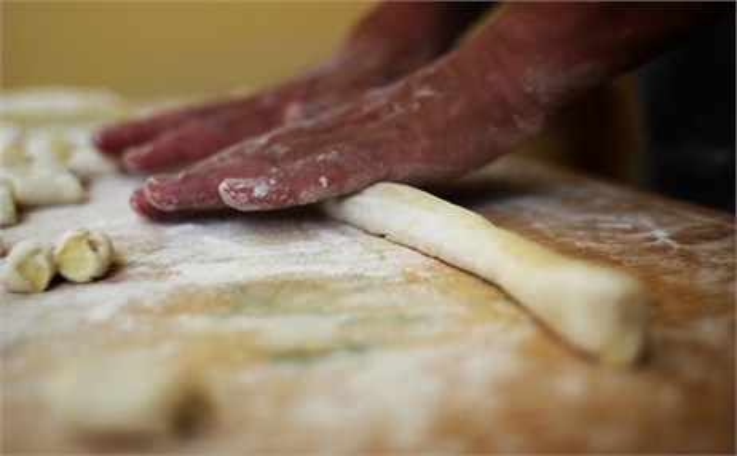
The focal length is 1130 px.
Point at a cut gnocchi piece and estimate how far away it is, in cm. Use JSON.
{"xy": [125, 396], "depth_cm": 29.0}
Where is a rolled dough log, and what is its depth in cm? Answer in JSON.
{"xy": [509, 267], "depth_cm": 34.8}
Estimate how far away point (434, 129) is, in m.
0.45
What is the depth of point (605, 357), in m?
0.31
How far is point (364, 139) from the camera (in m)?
0.44
